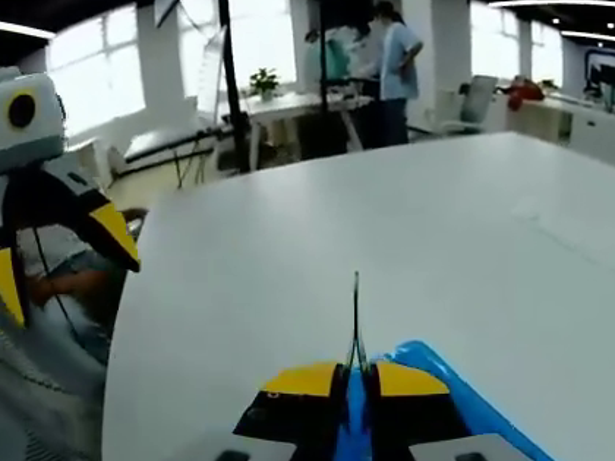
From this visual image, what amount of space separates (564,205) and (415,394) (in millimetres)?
538

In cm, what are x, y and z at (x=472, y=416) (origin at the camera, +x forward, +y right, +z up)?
(14.0, 9.2, -11.3)

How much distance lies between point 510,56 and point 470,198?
5346mm

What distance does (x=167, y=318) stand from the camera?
12.04 inches

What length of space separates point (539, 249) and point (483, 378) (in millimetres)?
224

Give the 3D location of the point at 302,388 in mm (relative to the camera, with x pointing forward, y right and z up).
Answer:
(83, -3, -46)

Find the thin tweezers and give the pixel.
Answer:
(356, 322)

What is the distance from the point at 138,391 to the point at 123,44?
4401mm

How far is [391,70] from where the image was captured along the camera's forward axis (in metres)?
1.89

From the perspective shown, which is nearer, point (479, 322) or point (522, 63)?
point (479, 322)

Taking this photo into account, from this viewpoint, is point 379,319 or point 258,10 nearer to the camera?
point 379,319

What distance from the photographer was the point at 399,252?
0.37m

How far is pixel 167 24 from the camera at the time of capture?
120.07 inches

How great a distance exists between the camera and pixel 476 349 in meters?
0.22

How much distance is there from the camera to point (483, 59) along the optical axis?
12.086 feet

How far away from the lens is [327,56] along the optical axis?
5.315ft

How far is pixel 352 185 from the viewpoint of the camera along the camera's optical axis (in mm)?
573

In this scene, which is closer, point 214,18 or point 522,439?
point 522,439
